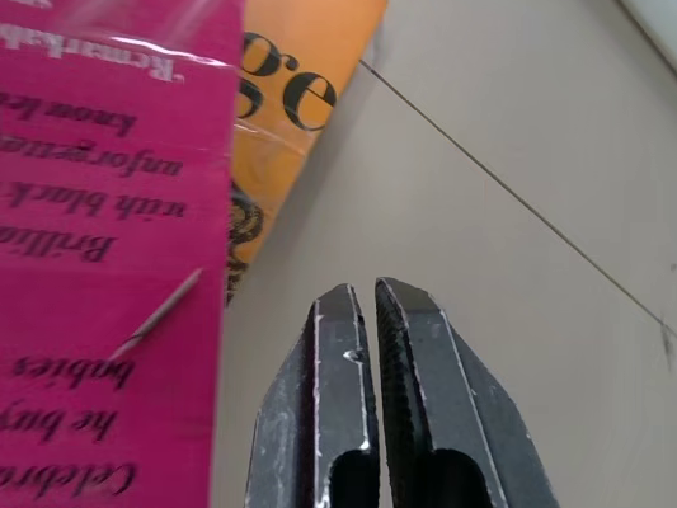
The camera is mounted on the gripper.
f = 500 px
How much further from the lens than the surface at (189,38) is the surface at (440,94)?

around 8.7 cm

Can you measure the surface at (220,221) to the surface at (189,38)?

around 4.0 cm

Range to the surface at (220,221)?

around 9.8 cm

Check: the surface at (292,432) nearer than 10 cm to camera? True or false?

true

